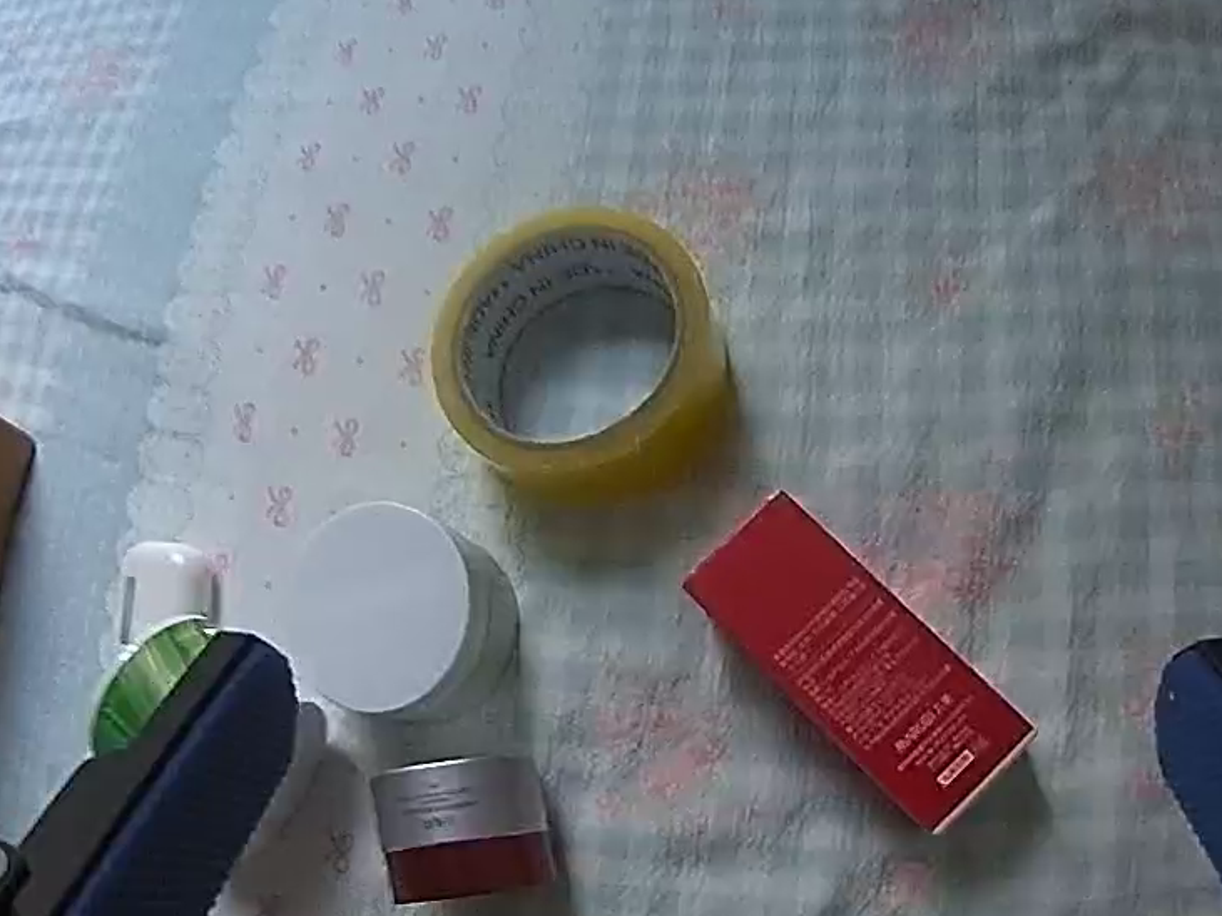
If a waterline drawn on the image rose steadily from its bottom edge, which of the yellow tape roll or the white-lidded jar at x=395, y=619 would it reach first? the white-lidded jar
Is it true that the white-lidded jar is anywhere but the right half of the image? yes
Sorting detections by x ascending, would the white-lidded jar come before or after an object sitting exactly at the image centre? before
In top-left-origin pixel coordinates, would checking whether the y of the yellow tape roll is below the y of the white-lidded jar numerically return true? yes
